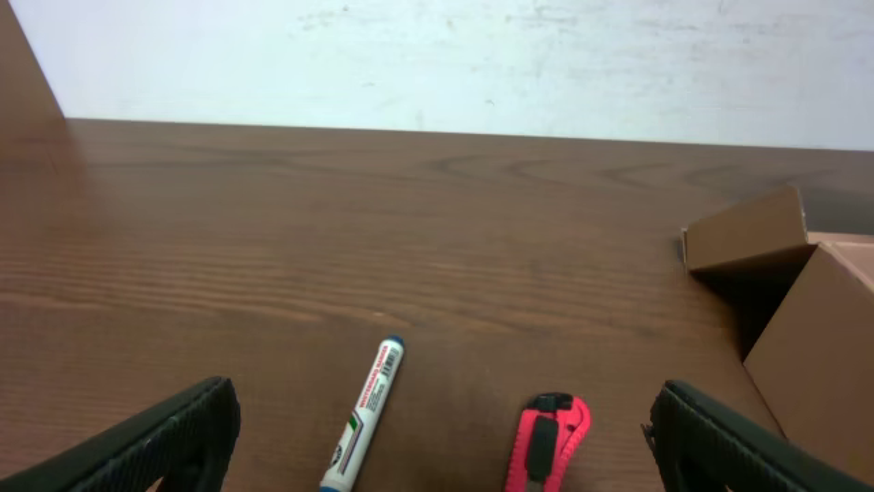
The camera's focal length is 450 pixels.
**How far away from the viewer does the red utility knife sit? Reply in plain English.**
Its depth is about 24.5 cm.

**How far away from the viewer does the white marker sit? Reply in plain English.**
Its depth is about 21.6 cm.

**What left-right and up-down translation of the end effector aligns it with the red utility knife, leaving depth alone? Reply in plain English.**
Adjust 6.5 cm to the right and 12.1 cm down.

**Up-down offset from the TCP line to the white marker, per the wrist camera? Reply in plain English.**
Looks like 12.2 cm down.

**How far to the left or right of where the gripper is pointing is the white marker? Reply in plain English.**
It's 4.7 cm to the left.

